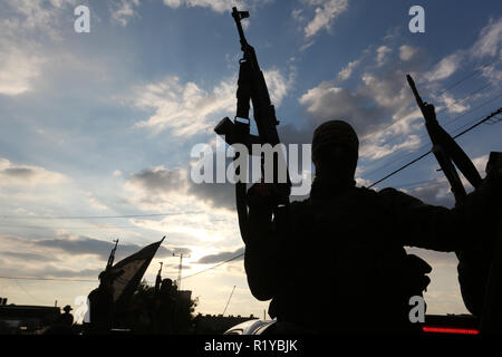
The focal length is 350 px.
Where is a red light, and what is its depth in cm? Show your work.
Pixel: (450, 330)
Edges: (422, 328), (479, 331)
Span in the image = √((479 − 422)² + (331 − 328)²) = 57 px
Real span ≈ 29.9 cm
Depth = focal length × real span / span in the image = 350 × 29.9 / 57 = 183.6 cm
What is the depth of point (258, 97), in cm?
267.6
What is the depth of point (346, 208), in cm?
154.1
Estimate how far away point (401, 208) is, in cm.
144.5
